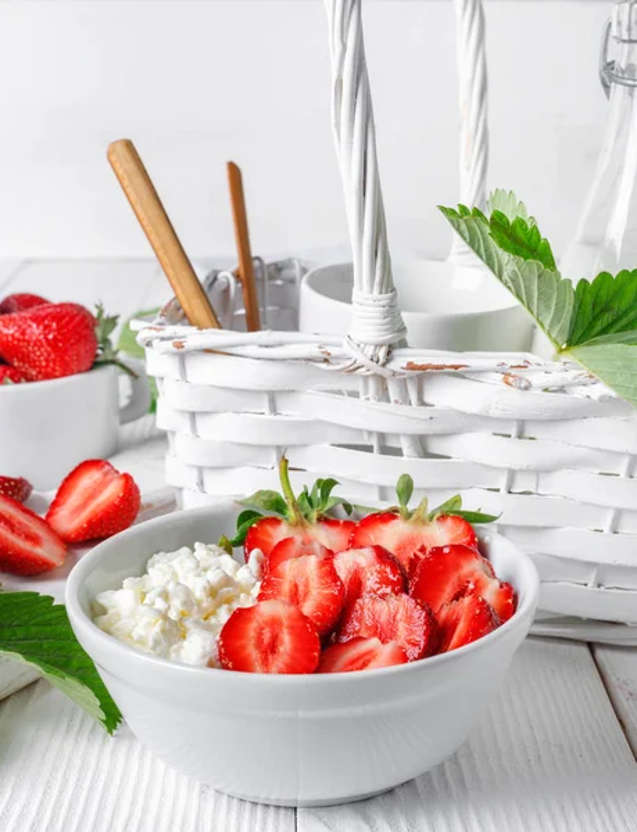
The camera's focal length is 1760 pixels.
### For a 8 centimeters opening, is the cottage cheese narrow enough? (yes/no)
Yes.

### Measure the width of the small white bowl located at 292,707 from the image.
About 11.8 centimeters.

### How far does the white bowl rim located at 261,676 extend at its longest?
About 14.1 centimeters.

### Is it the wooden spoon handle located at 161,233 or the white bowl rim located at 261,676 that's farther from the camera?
The wooden spoon handle.

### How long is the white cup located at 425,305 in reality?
About 9.3 centimeters.

